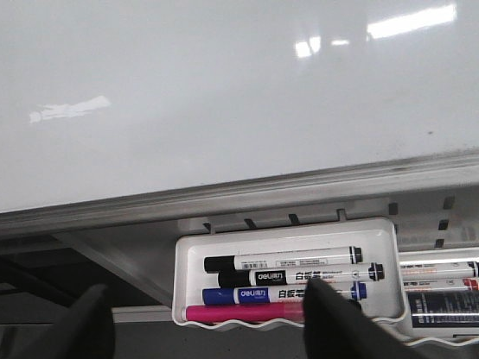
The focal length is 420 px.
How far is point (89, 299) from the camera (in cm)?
10.1
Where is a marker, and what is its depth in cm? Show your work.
Position in the image: (347, 255)
Edges: (204, 264), (362, 254)
Apparent span = sqrt((362 - 204)**2 + (264 - 254)**2) = 158 px
Real span ~ 14.4 cm
Distance = focal length * real span / apparent span = 420 * 14.4 / 158 = 38.3 cm
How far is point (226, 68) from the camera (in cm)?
22.8
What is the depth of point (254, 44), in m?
0.22
